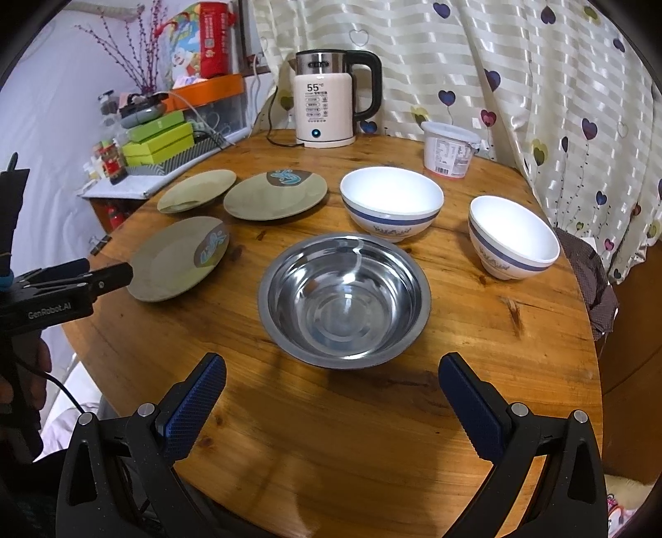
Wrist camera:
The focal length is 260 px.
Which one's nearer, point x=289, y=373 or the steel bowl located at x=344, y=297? point x=289, y=373
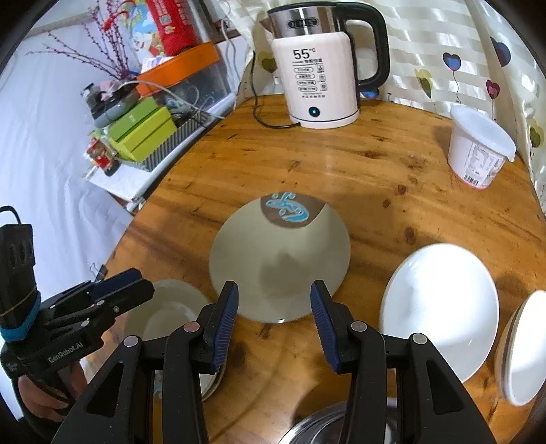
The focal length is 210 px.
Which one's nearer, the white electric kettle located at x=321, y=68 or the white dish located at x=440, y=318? the white dish
